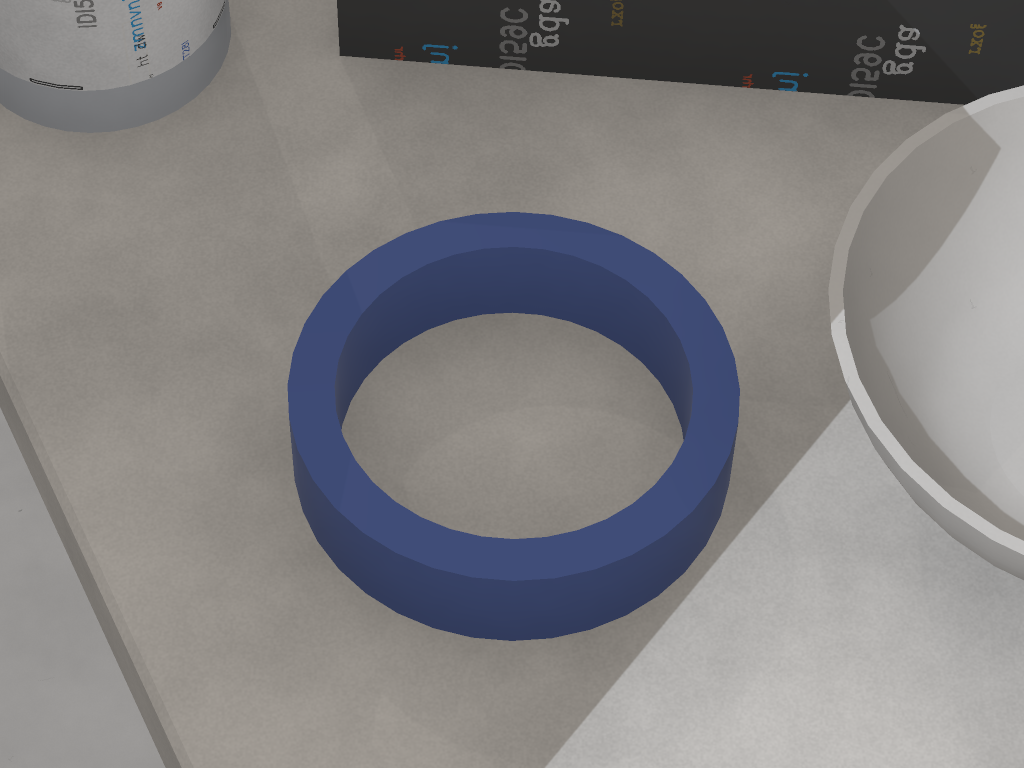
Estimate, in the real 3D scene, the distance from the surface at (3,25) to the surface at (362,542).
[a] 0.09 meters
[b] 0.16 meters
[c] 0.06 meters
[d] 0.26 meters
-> b
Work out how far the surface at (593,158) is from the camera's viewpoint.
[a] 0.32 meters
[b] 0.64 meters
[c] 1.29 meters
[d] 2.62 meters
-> b
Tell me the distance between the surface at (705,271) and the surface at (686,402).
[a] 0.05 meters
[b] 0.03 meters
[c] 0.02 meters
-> a
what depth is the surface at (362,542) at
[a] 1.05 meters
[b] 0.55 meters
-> b
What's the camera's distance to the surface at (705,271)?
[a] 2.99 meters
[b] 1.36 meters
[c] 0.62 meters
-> c
